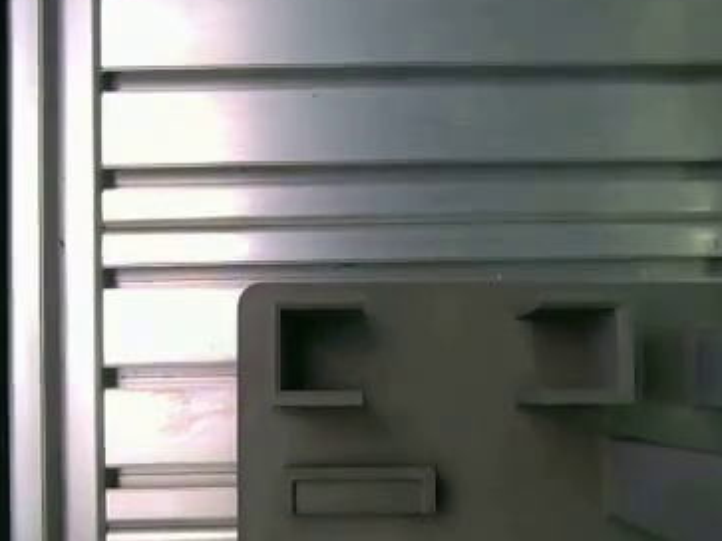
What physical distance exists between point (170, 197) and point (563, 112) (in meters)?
0.163

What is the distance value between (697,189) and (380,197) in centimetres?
12.9

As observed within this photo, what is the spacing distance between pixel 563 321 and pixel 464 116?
0.092 m

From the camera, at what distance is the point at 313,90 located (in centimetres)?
32.8

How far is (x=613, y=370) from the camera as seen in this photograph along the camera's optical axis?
0.904 feet

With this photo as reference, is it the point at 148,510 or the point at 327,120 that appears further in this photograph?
the point at 327,120

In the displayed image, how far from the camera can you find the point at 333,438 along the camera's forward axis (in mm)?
302

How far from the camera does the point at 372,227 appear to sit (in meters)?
0.322

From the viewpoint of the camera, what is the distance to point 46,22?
1.077 ft

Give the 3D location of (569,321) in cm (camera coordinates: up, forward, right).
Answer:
(-2.0, 30.8, 8.1)

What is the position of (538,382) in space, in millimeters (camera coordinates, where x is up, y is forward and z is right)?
(-44, 308, 69)

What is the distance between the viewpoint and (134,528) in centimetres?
30.2

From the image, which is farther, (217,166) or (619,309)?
(217,166)

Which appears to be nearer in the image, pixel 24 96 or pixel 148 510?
pixel 148 510

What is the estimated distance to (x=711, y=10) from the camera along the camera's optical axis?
339 mm

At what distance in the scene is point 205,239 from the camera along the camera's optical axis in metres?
0.318

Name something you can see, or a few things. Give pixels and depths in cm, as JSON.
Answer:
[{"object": "grey holder tray", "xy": [506, 472], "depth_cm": 30.3}]

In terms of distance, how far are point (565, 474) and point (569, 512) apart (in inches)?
0.58
